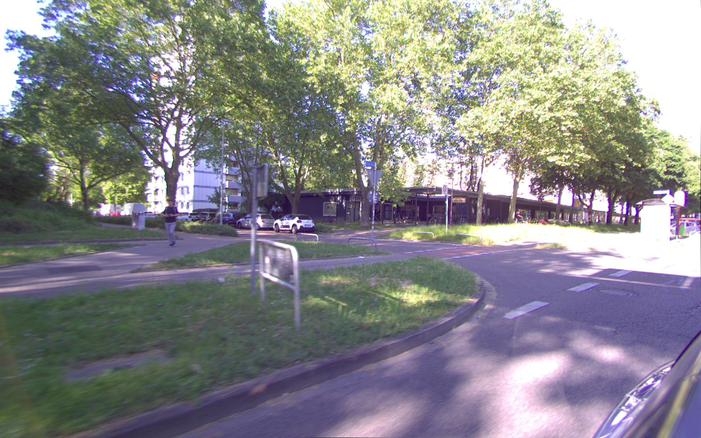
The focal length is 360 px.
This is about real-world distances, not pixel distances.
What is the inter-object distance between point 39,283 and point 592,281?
1146 cm

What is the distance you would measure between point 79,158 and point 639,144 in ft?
204

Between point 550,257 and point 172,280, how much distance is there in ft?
39.0

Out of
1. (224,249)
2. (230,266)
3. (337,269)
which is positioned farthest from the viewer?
(224,249)

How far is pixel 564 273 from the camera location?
9287mm

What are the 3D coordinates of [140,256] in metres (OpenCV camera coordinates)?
(-6.15, 1.20, 10.87)

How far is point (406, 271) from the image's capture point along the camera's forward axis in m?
7.96

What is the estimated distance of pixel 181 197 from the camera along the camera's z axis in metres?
72.6

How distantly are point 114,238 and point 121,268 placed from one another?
806 centimetres

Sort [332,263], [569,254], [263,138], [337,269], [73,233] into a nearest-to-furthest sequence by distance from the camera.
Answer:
[337,269] → [332,263] → [569,254] → [73,233] → [263,138]

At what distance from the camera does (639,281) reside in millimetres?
8302

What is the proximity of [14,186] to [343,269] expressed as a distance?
69.7 ft

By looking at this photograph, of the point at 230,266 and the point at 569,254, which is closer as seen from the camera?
the point at 230,266

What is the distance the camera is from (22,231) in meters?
15.4

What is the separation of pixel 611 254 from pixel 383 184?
1775 centimetres

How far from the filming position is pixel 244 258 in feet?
34.0

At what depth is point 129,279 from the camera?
7543 millimetres

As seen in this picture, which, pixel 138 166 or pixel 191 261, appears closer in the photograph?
pixel 191 261

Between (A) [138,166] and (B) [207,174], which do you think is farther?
(B) [207,174]

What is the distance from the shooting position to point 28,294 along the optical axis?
20.2 feet

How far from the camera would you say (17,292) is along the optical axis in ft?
20.4

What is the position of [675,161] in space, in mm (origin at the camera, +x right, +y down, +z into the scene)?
(38262, -5923, 42032)

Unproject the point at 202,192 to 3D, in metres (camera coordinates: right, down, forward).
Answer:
(-27.78, -4.13, 70.47)
